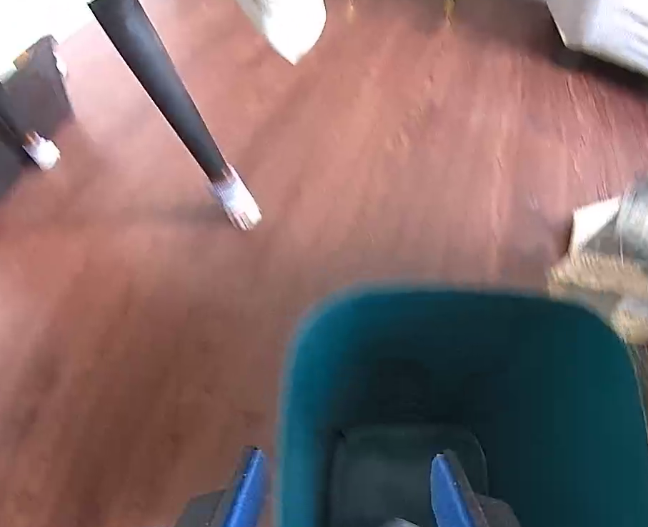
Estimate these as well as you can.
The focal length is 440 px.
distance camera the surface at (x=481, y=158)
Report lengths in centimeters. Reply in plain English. The range from the camera to the surface at (x=481, y=158) is 74 cm.
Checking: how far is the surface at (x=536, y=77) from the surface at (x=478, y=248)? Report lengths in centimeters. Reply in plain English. The real-world distance between the surface at (x=536, y=77) and the surface at (x=478, y=248) is approximately 60 cm.
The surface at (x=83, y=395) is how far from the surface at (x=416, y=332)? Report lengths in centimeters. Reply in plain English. From the surface at (x=416, y=332) to the surface at (x=83, y=395) it is 47 cm.
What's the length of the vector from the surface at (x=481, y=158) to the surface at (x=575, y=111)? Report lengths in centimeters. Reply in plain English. The segment joining the surface at (x=481, y=158) and the surface at (x=575, y=111) has a length of 35 cm.
